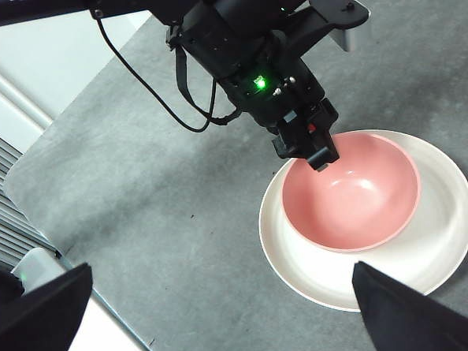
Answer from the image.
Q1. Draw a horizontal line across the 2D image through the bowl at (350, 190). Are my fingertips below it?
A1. Yes.

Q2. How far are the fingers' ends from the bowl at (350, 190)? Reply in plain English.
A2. Straight-line range from the fingertips to the bowl at (350, 190): 303 mm.

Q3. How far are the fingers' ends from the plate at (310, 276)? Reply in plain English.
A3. Straight-line range from the fingertips to the plate at (310, 276): 260 mm.

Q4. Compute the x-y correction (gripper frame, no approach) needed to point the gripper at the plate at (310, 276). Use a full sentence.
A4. To center the plate at (310, 276) on the tool axis, the gripper moves 89 mm right and 141 mm down.

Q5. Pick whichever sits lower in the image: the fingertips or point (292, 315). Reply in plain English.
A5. Point (292, 315) is lower in the image.

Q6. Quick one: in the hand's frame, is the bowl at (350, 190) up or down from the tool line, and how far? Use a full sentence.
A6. The TCP, moving up or down in gripper coordinates to center on the bowl at (350, 190), needs to go 72 mm down.

